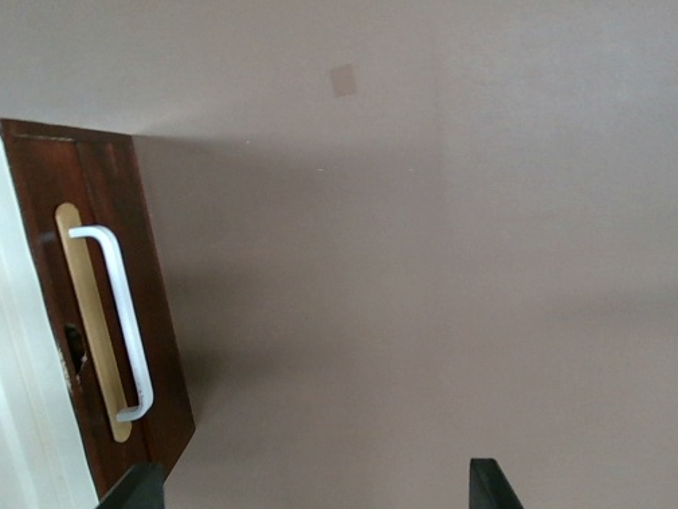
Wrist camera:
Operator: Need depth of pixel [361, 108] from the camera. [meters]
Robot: It's 0.541 m away.
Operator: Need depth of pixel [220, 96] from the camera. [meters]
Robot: It's 0.546 m away.
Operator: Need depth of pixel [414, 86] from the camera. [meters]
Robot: It's 0.534 m away.
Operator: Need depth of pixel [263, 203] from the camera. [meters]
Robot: It's 0.564 m away.
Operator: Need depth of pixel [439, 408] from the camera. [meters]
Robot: It's 0.598 m away.
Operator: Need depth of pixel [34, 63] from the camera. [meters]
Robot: It's 0.549 m away.
